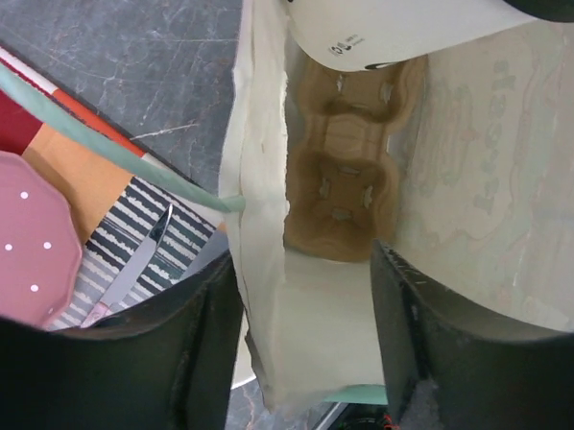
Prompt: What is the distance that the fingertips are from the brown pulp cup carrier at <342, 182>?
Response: 223 millimeters

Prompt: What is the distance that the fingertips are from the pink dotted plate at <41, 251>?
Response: 323 millimeters

